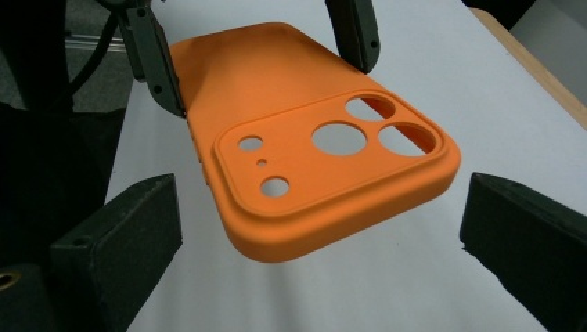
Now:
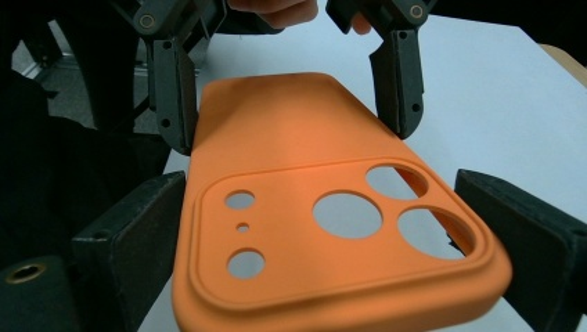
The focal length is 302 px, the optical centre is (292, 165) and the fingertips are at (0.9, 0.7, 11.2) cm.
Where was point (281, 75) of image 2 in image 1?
[237, 29]
